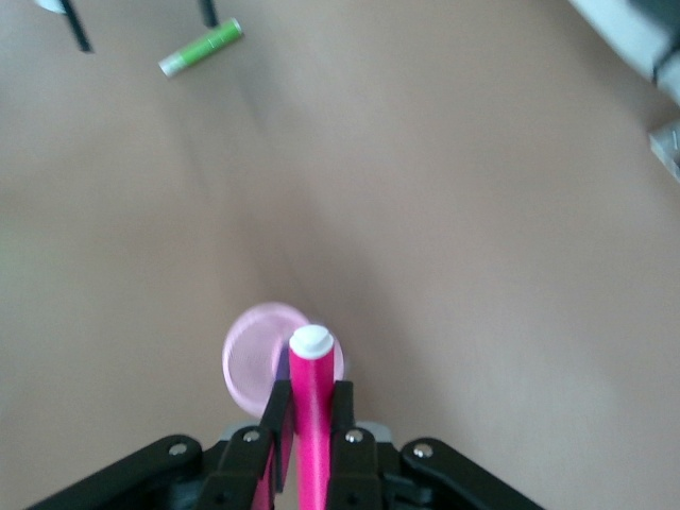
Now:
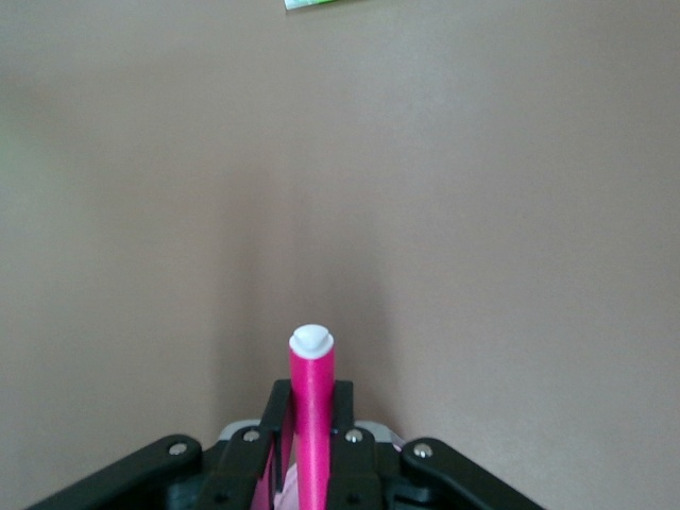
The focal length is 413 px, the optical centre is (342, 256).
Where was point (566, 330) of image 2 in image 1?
[395, 223]
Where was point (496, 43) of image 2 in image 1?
[311, 54]
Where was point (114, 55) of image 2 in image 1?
[57, 151]
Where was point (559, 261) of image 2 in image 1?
[381, 183]
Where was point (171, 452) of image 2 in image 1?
on the gripper
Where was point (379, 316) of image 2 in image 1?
[282, 256]
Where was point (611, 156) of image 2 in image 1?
[398, 105]
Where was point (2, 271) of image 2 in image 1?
[33, 322]
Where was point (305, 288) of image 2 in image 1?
[232, 257]
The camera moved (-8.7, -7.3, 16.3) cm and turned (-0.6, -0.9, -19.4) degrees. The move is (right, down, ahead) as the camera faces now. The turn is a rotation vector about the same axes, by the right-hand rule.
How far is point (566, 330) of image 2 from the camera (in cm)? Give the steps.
Same point in image 1: (395, 223)
Lens distortion: small
Without the rotation = (395, 223) rotated by (0.6, 0.9, 19.4) degrees = (410, 239)
Parallax in x = 410 - 566 = -156 px
Pixels from centre = 410 - 342 = 68 px
Depth = (focal length · move right - pixels from centre · move ahead) / parallax = (413 · (-8.7) - 68 · 16.3) / (-156) = (-3593.1 - 1108.4) / (-156) = -4701.5 / (-156) = 30.1 cm
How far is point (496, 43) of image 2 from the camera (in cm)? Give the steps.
Same point in image 1: (311, 54)
Lens distortion: small
Without the rotation = (311, 54) rotated by (0.6, 0.9, 19.4) degrees = (387, 51)
Parallax in x = 387 - 496 = -109 px
Pixels from centre = 387 - 342 = 45 px
Depth = (focal length · move right - pixels from centre · move ahead) / parallax = (413 · (-8.7) - 45 · 16.3) / (-109) = (-3593.1 - 733.5) / (-109) = -4326.6 / (-109) = 39.7 cm
